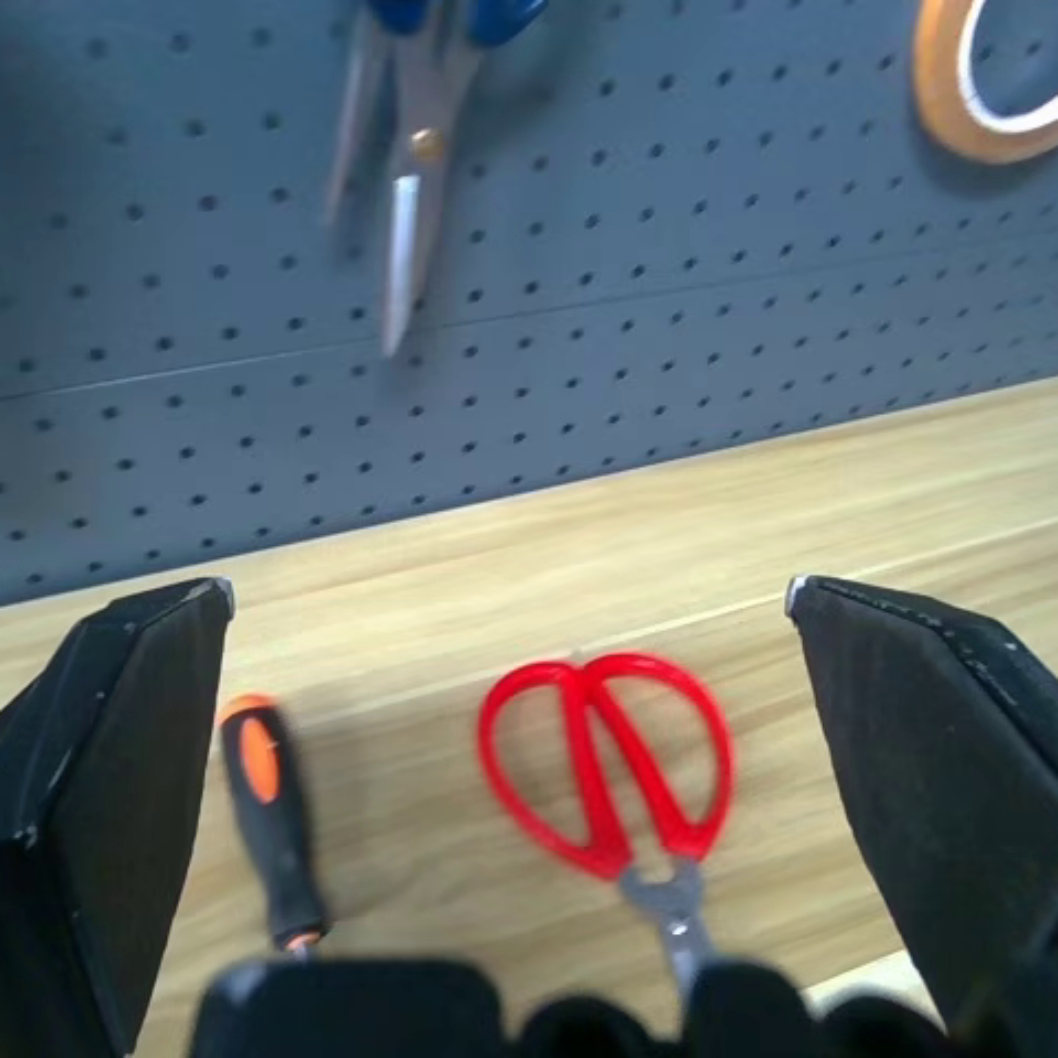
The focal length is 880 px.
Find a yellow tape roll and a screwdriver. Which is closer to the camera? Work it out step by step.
Yellow tape roll: pixel (955, 111), depth: about 34.1 cm
Screwdriver: pixel (263, 770), depth: about 28.6 cm
Depths: 28.6 < 34.1
Closer: screwdriver
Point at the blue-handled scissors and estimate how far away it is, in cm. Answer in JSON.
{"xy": [435, 42], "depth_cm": 24.0}
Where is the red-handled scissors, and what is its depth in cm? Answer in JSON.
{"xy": [671, 902], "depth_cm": 26.9}
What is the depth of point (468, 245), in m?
0.324
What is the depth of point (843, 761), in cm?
9.5
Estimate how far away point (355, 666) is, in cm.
33.9
